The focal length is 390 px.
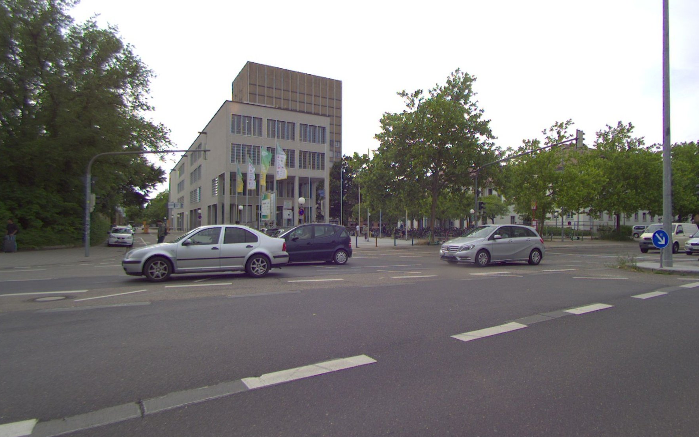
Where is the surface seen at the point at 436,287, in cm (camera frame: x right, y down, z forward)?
(194, 150, 874)

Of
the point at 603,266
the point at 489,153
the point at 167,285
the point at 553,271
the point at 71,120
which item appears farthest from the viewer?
the point at 489,153

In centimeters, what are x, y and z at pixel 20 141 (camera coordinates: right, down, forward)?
(-1880, -425, 2197)

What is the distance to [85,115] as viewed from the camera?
2574 cm

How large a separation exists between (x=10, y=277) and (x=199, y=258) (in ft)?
17.4

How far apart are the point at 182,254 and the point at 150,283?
1.18 m

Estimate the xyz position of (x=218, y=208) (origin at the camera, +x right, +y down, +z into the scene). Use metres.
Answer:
(-20.81, -1.57, 61.38)

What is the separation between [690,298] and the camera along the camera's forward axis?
797 cm

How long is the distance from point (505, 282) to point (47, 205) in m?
27.3

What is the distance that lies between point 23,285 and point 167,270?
118 inches

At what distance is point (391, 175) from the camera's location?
27.9 meters

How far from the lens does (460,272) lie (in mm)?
11537

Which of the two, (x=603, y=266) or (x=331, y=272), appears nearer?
(x=331, y=272)

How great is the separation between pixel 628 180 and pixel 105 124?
48788 millimetres

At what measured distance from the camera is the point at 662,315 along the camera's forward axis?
6.50m

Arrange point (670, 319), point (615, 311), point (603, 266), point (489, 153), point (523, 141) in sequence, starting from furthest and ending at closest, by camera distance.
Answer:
1. point (523, 141)
2. point (489, 153)
3. point (603, 266)
4. point (615, 311)
5. point (670, 319)

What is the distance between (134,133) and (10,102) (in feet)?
25.8

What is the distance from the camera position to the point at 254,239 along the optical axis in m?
10.8

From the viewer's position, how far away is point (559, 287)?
898 cm

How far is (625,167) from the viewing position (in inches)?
1567

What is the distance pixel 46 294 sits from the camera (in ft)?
24.7

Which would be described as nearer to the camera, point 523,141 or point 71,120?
point 71,120

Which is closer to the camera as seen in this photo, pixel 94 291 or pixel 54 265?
pixel 94 291
